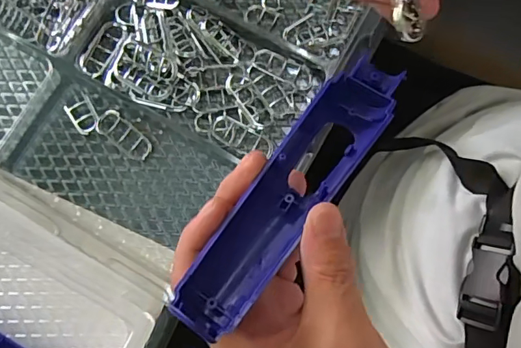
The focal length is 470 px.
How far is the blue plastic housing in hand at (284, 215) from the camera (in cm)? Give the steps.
Edge pixels: (385, 72), (189, 329)
Physical span ≈ 16.6 cm
Span in pixels = √((385 - 189)² + (329 - 72)²) = 323 px
Distance = focal length × physical span / span in pixels = 470 × 16.6 / 323 = 24.2 cm
